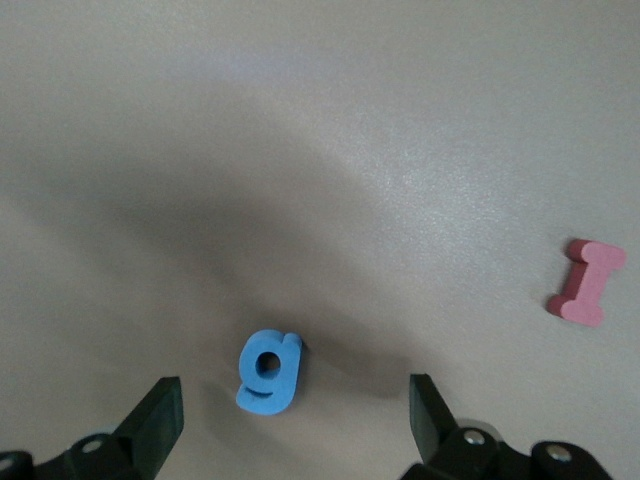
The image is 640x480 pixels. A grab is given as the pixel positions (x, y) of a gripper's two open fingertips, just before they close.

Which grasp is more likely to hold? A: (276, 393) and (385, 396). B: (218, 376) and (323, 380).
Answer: B

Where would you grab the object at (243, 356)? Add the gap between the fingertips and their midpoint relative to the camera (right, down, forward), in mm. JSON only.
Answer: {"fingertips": [[215, 357], [325, 375]], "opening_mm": 45, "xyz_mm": [-21, 51, 157]}

